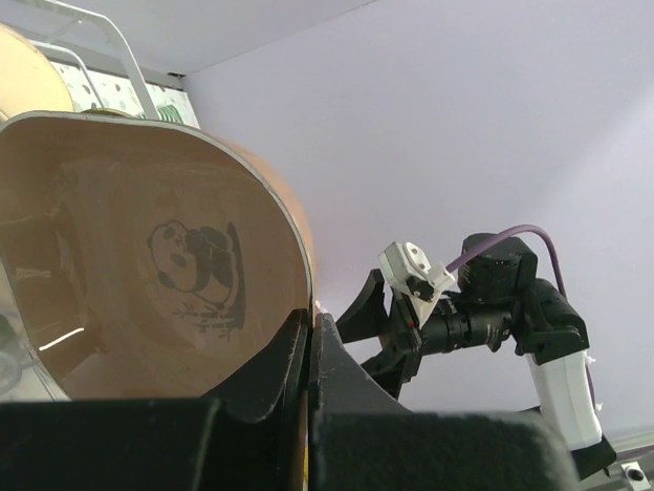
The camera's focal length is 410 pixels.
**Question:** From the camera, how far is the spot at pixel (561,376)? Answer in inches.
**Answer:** 18.2

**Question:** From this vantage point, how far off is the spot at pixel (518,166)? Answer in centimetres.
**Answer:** 75.5

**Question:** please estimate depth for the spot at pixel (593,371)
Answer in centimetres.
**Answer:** 85.1

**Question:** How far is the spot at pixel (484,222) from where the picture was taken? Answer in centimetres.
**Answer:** 79.0

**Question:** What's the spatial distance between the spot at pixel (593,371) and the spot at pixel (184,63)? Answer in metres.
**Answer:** 1.011

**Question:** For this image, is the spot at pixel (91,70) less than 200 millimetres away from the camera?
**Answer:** no

